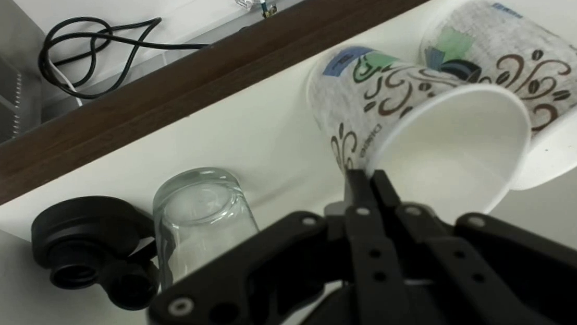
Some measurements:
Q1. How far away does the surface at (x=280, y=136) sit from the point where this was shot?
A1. 29.2 cm from the camera.

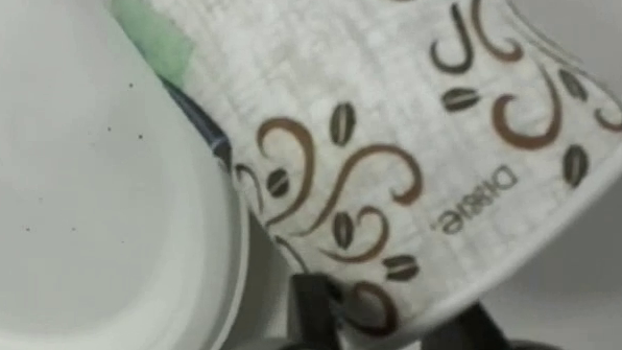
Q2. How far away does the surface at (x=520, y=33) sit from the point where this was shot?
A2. 15.1 cm from the camera.

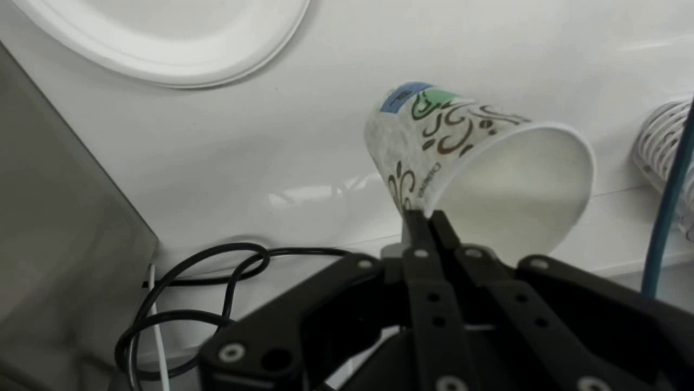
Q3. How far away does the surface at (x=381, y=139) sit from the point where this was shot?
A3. 22.5 cm from the camera.

